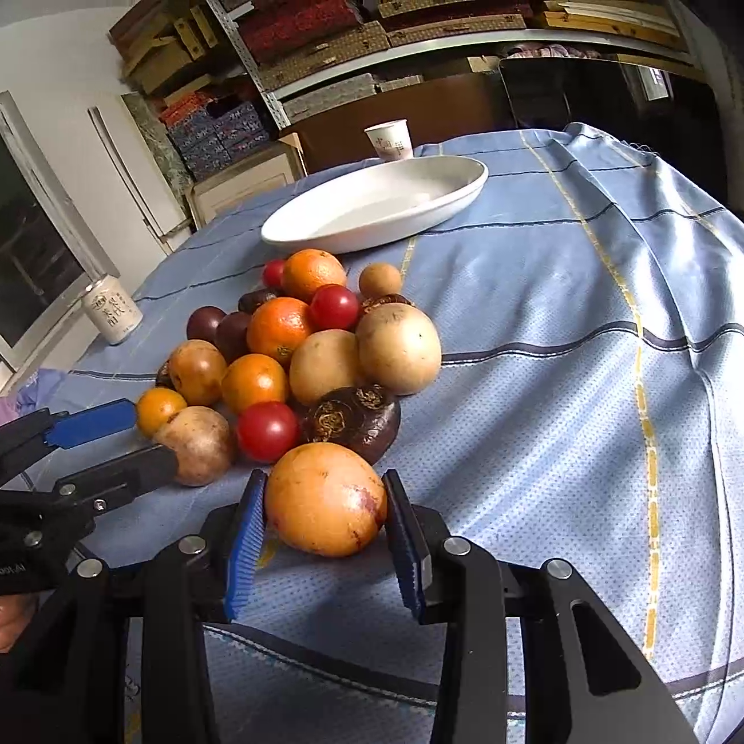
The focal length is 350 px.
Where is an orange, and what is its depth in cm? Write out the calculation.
Position in the image: (255, 378)
Edges: (222, 390), (285, 372)
Size in the image = √((285 - 222)² + (390 - 372)²) = 66 px
True size ≈ 3.7 cm
Depth = focal length · true size / size in the image = 350 · 3.7 / 66 = 19.6 cm
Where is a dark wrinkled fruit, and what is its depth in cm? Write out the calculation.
Position in the image: (360, 419)
Edges: (314, 404), (397, 432)
Size in the image = √((397 - 314)² + (432 - 404)²) = 88 px
True size ≈ 4.0 cm
Depth = focal length · true size / size in the image = 350 · 4.0 / 88 = 15.9 cm
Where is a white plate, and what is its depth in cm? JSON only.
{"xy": [386, 202], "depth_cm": 38.4}
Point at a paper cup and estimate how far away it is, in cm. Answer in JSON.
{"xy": [388, 138], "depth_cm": 45.7}
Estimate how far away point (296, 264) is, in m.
0.239
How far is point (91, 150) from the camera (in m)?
1.045
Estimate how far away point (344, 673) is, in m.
0.086
